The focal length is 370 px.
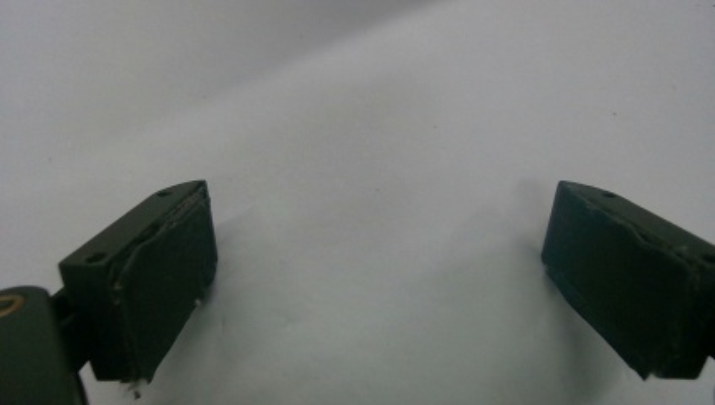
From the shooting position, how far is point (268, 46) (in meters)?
0.13

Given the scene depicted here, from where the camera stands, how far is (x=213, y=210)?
10.9cm

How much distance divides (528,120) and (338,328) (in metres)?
0.09

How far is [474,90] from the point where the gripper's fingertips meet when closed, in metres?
0.05

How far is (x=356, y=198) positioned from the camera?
10.9 centimetres

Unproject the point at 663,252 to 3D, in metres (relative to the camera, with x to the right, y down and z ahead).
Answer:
(0.051, 0.008, 0.061)

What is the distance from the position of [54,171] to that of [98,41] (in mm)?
55

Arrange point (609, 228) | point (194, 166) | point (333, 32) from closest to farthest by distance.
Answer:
point (609, 228), point (194, 166), point (333, 32)

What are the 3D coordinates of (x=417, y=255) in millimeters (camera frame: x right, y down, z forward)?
(17, 15, 103)

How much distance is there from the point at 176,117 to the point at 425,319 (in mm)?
101

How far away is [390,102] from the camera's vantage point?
0.12 metres

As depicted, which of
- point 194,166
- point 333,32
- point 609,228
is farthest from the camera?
point 333,32

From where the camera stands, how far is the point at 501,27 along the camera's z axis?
137 mm

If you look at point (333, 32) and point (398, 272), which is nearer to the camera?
point (398, 272)

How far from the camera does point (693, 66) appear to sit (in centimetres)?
12.9

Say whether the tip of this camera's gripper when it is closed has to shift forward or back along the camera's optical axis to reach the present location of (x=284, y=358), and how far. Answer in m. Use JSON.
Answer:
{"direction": "back", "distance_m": 0.019}

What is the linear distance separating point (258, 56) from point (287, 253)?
0.245 ft

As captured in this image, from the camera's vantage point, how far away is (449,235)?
0.10 meters

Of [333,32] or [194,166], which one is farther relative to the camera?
[333,32]

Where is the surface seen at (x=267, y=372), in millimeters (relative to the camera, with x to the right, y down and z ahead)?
(-23, 42, 91)

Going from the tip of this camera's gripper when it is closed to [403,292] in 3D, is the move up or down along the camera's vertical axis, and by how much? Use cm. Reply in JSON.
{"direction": "down", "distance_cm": 2.2}

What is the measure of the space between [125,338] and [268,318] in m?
0.04

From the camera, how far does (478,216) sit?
0.11 meters

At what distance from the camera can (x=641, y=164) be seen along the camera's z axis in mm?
114

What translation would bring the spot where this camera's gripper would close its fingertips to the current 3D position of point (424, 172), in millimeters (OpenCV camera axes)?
(10, -11, 1)

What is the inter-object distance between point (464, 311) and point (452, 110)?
0.07m

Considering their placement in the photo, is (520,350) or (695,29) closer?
(520,350)
